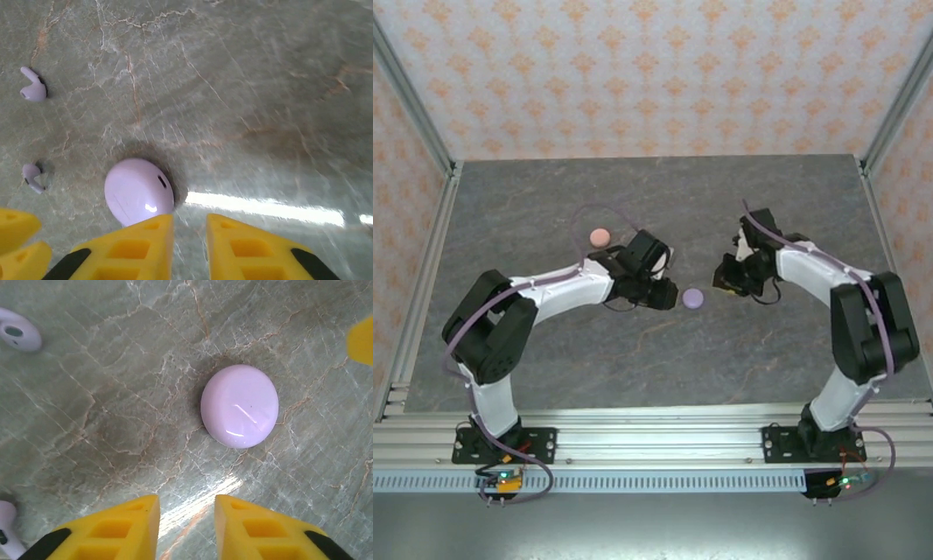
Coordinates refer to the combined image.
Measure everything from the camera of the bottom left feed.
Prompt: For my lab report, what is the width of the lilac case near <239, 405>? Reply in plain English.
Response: Around 4.7 centimeters, I'd say.

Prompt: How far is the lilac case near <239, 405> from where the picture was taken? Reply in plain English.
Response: The depth is 12.8 centimeters.

